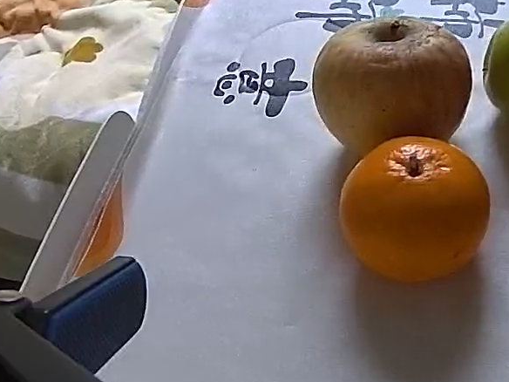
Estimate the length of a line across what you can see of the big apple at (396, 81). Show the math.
True size ≈ 7.2 cm
Edges: (314, 97), (472, 68)
Size in the image = √((472 − 314)² + (97 − 68)²) = 161 px
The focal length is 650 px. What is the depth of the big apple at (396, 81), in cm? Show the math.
Depth = focal length × true size ÷ size in the image = 650 × 7.2 ÷ 161 = 29.1 cm
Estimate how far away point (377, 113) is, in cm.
27.8
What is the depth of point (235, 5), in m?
0.432
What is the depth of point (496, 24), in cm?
38.0
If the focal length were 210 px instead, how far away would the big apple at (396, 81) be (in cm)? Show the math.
Depth = focal length × true size ÷ size in the image = 210 × 7.2 ÷ 161 = 9.4 cm
